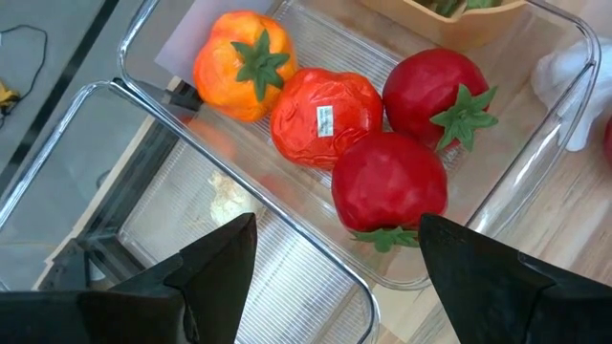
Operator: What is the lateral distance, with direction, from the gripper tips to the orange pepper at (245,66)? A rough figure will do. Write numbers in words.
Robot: Left: two inches.
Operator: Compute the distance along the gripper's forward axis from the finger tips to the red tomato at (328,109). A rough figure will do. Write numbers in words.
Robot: Four inches.
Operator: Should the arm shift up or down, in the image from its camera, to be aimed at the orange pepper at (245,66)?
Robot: Up.
